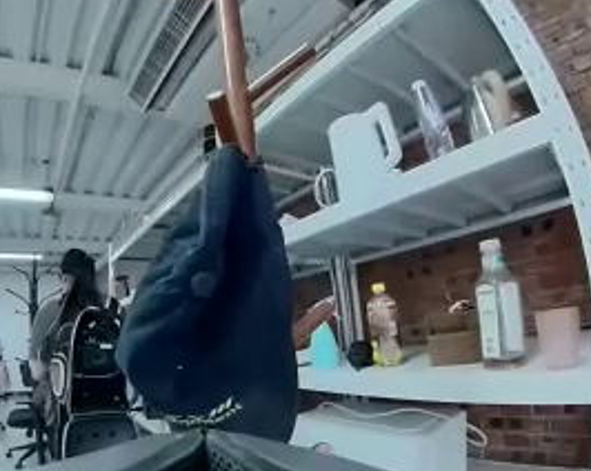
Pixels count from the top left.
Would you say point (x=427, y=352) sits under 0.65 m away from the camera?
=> No
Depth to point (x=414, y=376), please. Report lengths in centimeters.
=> About 67.1 cm
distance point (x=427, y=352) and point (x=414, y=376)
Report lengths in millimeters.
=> About 381 mm
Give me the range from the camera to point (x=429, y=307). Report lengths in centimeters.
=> About 132.9 cm
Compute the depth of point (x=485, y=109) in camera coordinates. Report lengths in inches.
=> About 29.5 in
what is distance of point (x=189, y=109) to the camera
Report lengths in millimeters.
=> About 2065 mm
